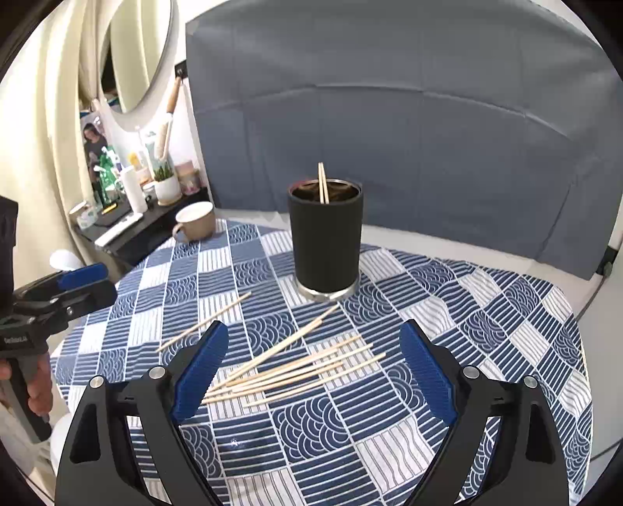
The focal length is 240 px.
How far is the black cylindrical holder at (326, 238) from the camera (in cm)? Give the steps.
Actual size ≈ 9.7 cm
Edges: (292, 239), (360, 239)
Size in the image = 360 − 292 = 68 px
Depth = focal length × actual size / size in the image = 240 × 9.7 / 68 = 34.2 cm
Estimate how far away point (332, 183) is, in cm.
35.8
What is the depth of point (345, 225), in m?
0.307
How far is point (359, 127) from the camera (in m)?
0.409
